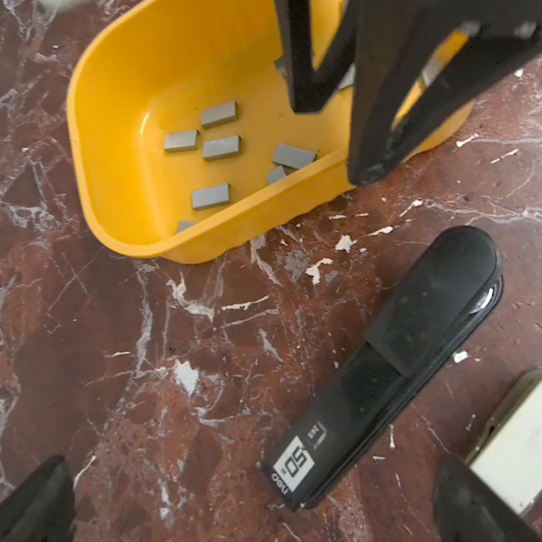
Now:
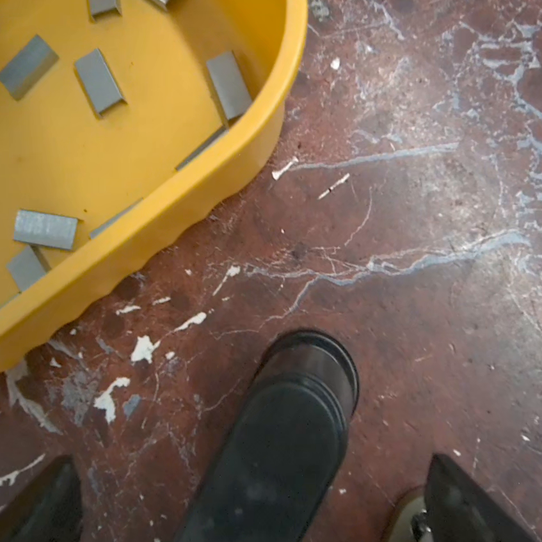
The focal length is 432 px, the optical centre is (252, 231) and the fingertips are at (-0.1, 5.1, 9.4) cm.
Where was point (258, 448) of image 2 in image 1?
[441, 260]
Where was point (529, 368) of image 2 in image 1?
out of view
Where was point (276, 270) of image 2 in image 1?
[449, 206]
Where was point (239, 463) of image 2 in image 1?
[428, 267]
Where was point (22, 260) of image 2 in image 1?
[276, 173]
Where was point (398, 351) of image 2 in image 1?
[538, 275]
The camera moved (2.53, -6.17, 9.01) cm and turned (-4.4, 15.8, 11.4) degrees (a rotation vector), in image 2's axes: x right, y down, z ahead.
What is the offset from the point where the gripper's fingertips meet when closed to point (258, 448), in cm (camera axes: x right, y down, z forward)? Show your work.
In image 1: (441, 260)
Lens distortion: small
Corrected for the turn = (441, 260) rotated by (4.4, -15.8, -11.4) degrees = (311, 202)
Parallax in y = 202 − 448 = -246 px
Pixels from centre = 202 − 231 = -29 px
Depth = (focal length × move down − pixels from centre × move ahead) ÷ parallax = (432 × (-6.17) − (-29) × 9.01) ÷ (-246) = (-2665.44 − (-261.29)) ÷ (-246) = -2404.15 ÷ (-246) = 9.8 cm
Right of the camera ≈ 0.1 cm
Down from the camera ≈ 4.6 cm
From the fingertips = (right, down, depth) − fingertips = (0.1, 4.6, 9.8) − (-0.1, 5.1, 9.4) = (0.2, -0.5, 0.4) cm
Between the fingers? maybe
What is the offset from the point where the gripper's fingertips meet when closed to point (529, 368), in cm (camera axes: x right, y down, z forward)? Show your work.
In image 1: out of view, so can't triangulate
Estimated depth ≈ 15.3 cm
Right of the camera ≈ 9.8 cm
Down from the camera ≈ 4.5 cm
From the fingertips = (right, down, depth) − fingertips = (9.8, 4.5, 15.3) − (-0.1, 5.1, 9.4) = (9.9, -0.6, 5.9) cm
Between the fingers? no
